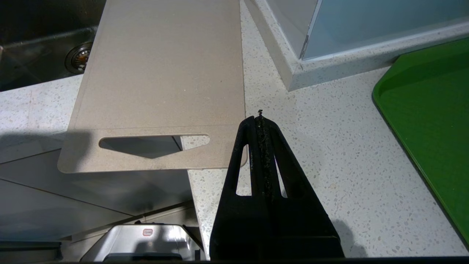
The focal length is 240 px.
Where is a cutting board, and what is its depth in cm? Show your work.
Location: (162, 88)
Edges: (80, 86), (243, 86)
Span in the image = 243 - 80 = 163 px
Physical span ~ 26.2 cm
Depth = focal length * physical span / span in the image = 240 * 26.2 / 163 = 38.6 cm
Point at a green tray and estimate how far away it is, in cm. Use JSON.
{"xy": [420, 92], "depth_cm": 37.2}
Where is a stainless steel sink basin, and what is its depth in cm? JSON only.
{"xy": [48, 26], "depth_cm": 66.3}
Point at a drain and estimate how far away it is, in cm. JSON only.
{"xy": [77, 57], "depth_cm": 66.7}
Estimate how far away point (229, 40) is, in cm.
41.2
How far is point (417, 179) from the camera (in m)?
0.312
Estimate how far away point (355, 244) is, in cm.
27.7
